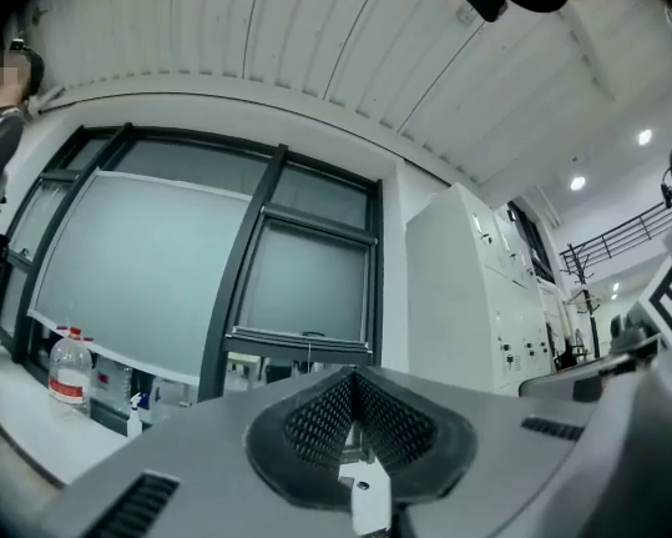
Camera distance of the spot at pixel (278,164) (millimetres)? About 1333 millimetres.
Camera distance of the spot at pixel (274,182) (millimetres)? About 1373 millimetres.
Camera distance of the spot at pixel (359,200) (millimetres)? About 1731 millimetres.
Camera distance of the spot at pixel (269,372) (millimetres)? About 964 millimetres.
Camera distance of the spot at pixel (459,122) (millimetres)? About 1293 millimetres.
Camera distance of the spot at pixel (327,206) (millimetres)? About 1569 millimetres.
